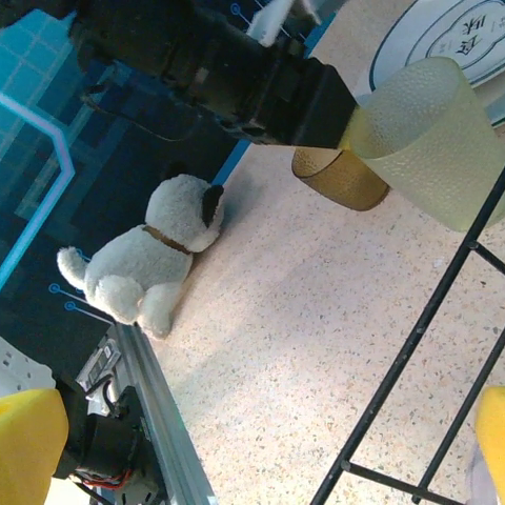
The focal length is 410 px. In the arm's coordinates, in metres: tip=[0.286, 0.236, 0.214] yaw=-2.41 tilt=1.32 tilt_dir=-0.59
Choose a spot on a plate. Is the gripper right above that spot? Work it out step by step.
Plate: at (487, 36)
Going straight down, the gripper lands: right of the picture
Offset right in the picture ~ 0.115 m (measured in the arm's xy plane; from this camera angle, the point appears left of the landing spot)
Offset up in the picture ~ 0.356 m
Picture right, in the arm's axes = (cos(yaw), sin(yaw)) = (cos(-2.41), sin(-2.41)) = (-0.744, -0.668)
Picture up, in the arm's axes = (-sin(yaw), cos(yaw)) = (0.668, -0.744)
Move = offset right * picture right + offset up * picture up = 0.115 * (-0.744, -0.668) + 0.356 * (0.668, -0.744) = (0.152, -0.342) m
Goal = tip + move = (0.286, 0.236) + (0.152, -0.342) = (0.438, -0.106) m
Distance to move = sqrt(0.152**2 + (-0.342)**2) = 0.374 m
Lined up (within 0.02 m)? 0.374 >= 0.02, so no
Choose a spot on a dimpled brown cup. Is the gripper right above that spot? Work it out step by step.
Dimpled brown cup: at (336, 174)
Going straight down, the gripper lands: right of the picture
Offset right in the picture ~ -0.041 m
Offset up in the picture ~ 0.263 m
Picture right, in the arm's axes = (cos(yaw), sin(yaw)) = (cos(-2.41), sin(-2.41)) = (-0.744, -0.668)
Picture up, in the arm's axes = (-sin(yaw), cos(yaw)) = (0.668, -0.744)
Move = offset right * picture right + offset up * picture up = -0.041 * (-0.744, -0.668) + 0.263 * (0.668, -0.744) = (0.206, -0.168) m
Goal = tip + move = (0.286, 0.236) + (0.206, -0.168) = (0.492, 0.068) m
Distance to move = sqrt(0.206**2 + (-0.168)**2) = 0.266 m
Lined up (within 0.02 m)? 0.266 >= 0.02, so no
